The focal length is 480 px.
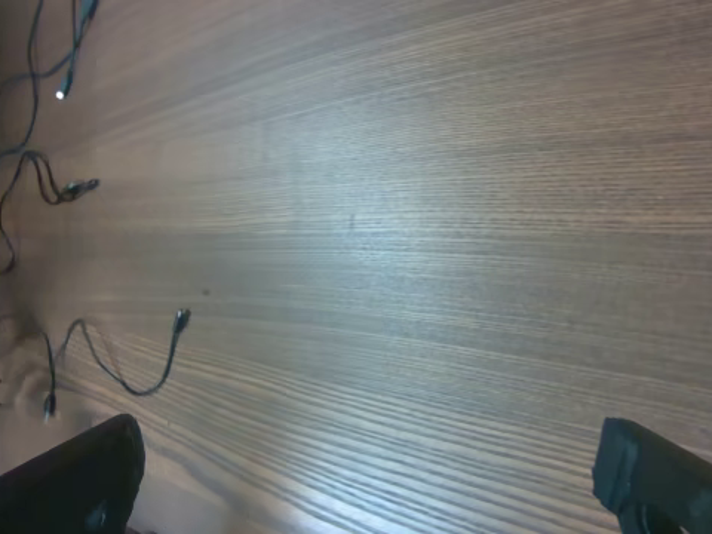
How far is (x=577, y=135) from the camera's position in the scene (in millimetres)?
290

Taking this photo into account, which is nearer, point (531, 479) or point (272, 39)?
point (531, 479)

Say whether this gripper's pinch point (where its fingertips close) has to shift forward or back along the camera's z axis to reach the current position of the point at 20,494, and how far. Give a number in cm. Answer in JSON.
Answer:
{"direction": "back", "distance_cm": 3.0}

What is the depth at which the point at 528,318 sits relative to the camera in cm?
30.7

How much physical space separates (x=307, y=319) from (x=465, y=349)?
142mm

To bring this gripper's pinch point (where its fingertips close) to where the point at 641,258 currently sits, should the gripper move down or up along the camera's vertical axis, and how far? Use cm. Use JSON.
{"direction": "up", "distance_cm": 3.9}

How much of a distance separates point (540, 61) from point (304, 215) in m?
0.217

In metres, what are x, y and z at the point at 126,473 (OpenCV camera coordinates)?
(-0.042, 0.038, 0.090)

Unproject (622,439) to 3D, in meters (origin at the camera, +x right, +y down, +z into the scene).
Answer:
(0.049, 0.032, 0.086)

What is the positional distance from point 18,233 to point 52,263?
11.6 cm

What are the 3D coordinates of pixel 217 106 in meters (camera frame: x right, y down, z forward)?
(-0.137, -0.160, 0.483)

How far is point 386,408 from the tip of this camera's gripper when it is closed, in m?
0.283

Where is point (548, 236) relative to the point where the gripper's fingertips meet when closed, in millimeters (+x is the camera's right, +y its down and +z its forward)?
(118, -54, 205)

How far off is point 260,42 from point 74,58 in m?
0.350

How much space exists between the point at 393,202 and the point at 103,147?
0.426 meters

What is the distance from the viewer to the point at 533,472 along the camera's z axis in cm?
30.4

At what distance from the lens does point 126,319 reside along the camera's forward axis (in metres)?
0.568

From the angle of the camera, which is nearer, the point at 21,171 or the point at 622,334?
the point at 622,334

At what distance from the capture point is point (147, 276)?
0.546 m

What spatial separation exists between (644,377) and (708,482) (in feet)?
0.776

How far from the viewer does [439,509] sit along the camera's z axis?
0.341m

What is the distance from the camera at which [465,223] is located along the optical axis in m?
0.332

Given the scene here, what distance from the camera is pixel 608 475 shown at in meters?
0.091

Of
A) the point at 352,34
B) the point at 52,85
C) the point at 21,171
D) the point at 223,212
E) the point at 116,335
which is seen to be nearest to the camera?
the point at 352,34

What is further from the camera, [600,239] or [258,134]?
[258,134]

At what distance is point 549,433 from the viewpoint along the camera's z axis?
0.978 feet

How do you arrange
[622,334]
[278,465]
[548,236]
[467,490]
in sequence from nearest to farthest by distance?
1. [622,334]
2. [548,236]
3. [467,490]
4. [278,465]
